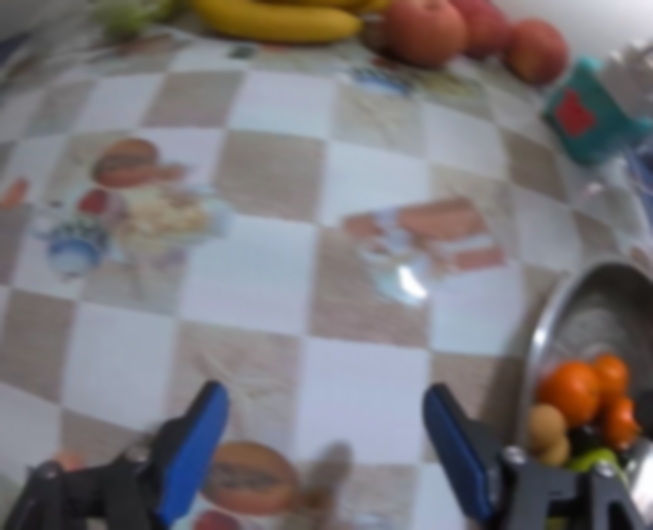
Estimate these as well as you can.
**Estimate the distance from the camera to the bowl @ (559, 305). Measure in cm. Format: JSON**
{"result_cm": 15.2}

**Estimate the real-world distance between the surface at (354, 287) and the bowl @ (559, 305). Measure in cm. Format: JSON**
{"result_cm": 11.5}

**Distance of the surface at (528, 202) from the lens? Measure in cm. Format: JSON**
{"result_cm": 21.2}

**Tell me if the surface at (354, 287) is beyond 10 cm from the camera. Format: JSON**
{"result": true}

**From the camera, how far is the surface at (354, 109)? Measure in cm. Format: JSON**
{"result_cm": 21.7}

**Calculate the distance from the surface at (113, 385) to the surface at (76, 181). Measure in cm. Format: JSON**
{"result_cm": 13.7}

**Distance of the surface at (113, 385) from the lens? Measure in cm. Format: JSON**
{"result_cm": 14.1}

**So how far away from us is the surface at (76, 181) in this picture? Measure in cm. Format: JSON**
{"result_cm": 17.7}

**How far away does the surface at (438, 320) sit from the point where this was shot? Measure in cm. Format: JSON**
{"result_cm": 17.4}

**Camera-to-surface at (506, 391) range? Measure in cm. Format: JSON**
{"result_cm": 16.5}

